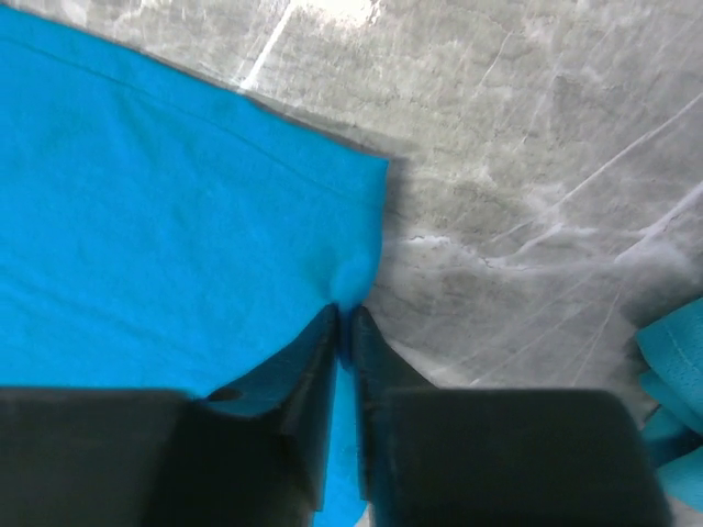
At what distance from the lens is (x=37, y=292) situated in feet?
0.611

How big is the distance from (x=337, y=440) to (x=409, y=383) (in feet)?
0.384

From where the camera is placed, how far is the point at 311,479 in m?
0.096

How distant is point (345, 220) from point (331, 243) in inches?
0.40

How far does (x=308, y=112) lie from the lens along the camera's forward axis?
12.9cm

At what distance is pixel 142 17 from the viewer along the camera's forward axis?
12.8cm

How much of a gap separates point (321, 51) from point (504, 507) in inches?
4.75

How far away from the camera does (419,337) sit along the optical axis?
0.155 meters

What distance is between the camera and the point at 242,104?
131 mm

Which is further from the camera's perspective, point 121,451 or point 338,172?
point 338,172

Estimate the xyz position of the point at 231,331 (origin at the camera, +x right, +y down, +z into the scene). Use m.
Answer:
(-0.052, 0.028, 0.173)

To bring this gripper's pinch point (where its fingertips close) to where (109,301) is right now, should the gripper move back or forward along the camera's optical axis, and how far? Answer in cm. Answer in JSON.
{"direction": "forward", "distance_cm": 3.1}

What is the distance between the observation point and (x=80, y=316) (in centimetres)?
18.7

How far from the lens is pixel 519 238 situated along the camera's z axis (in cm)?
13.1

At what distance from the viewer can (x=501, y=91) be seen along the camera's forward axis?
0.376 feet

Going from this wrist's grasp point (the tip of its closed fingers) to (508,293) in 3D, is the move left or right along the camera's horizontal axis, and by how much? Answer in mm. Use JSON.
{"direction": "right", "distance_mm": 53}

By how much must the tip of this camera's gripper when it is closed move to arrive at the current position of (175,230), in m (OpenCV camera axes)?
(-0.062, -0.030, 0.008)

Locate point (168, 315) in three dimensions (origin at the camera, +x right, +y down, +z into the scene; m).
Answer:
(-0.079, 0.022, 0.176)

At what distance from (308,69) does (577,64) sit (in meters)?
0.072

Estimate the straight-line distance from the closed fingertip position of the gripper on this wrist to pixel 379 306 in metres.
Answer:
0.013

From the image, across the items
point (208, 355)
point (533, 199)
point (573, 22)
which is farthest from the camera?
point (208, 355)

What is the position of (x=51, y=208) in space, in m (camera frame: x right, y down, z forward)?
(-0.119, -0.021, 0.165)

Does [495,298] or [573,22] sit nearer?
[573,22]

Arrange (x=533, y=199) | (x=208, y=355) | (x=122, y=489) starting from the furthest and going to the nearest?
(x=208, y=355)
(x=533, y=199)
(x=122, y=489)

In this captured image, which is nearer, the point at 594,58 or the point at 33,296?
the point at 594,58

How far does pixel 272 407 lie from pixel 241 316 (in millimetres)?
109

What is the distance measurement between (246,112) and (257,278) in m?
0.059
